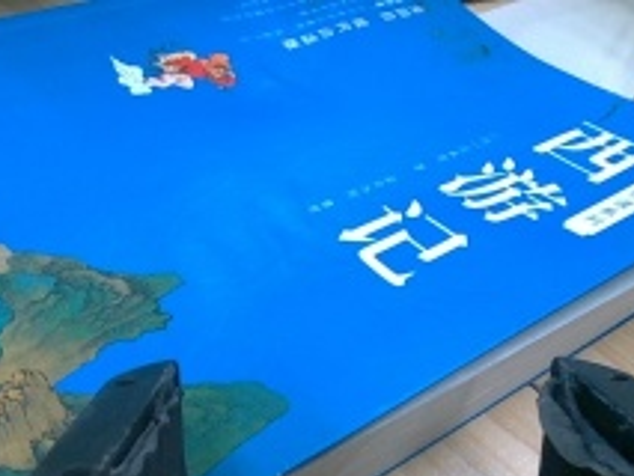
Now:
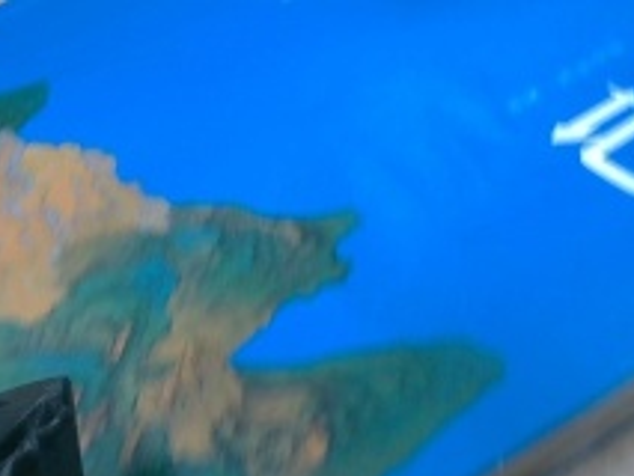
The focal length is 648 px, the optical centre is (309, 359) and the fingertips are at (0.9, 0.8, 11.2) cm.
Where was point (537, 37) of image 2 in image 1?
[335, 157]
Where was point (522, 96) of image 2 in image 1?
[320, 202]
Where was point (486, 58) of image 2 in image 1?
[296, 167]
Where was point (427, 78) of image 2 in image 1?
[248, 175]
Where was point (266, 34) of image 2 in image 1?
[115, 117]
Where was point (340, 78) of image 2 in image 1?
[177, 164]
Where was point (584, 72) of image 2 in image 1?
[367, 192]
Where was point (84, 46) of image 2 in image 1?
out of view
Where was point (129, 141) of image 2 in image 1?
out of view
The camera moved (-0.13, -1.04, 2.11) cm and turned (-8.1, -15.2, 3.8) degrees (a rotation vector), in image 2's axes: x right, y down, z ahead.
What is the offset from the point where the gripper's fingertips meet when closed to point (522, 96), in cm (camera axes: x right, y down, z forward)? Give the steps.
Match in image 1: (320, 202)
Lens distortion: small
With the camera's turn undone = (320, 202) rotated by (8.1, 15.2, -3.8) degrees = (487, 85)
Parallax in x = 487 - 522 = -35 px
Pixels from centre = 487 - 309 = 178 px
Depth = (focal length · move right - pixels from centre · move ahead) / parallax = (648 · (-0.13) - 178 · 2.11) / (-35) = (-84.24 - 375.58) / (-35) = -459.82 / (-35) = 13.1 cm
Right of the camera = (x - centre x) · depth / focal length = (522 - 309) · 13.1 / 648 = 4.3 cm
Down from the camera = (y - centre y) · depth / focal length = (96 - 359) · 13.1 / 648 = -5.3 cm
From the fingertips = (right, down, depth) - fingertips = (4.3, -5.3, 13.1) - (0.9, 0.8, 11.2) = (3.4, -6.1, 1.9) cm
Between the fingers? no
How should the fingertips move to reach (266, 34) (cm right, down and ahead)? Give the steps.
Match in image 1: (115, 117)
Lens distortion: small
With the camera's turn undone = (115, 117) rotated by (8.1, 15.2, -3.8) degrees = (268, 29)
Parallax in y = 29 - 34 = -5 px, too small to triangulate
Depth ≈ 14.4 cm
Right of the camera = (x - centre x) · depth / focal length = (266 - 309) · 14.4 / 648 = -1.0 cm
Down from the camera = (y - centre y) · depth / focal length = (34 - 359) · 14.4 / 648 = -7.2 cm
From the fingertips = (right, down, depth) - fingertips = (-1.0, -7.2, 14.4) - (0.9, 0.8, 11.2) = (-1.9, -8.0, 3.2) cm
Between the fingers? no
